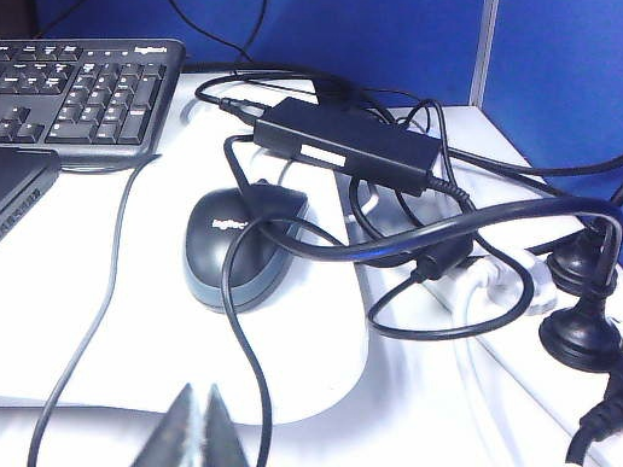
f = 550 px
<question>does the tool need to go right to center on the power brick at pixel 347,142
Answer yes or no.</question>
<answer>Yes</answer>
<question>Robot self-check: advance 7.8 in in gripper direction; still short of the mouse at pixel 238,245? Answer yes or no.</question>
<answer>No</answer>
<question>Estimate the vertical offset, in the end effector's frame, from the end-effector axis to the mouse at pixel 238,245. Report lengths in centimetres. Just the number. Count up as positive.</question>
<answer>-8</answer>
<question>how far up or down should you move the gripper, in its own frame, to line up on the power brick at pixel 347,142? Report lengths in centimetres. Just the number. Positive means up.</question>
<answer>-10</answer>
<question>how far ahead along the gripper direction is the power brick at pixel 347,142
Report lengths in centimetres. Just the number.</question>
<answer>28</answer>
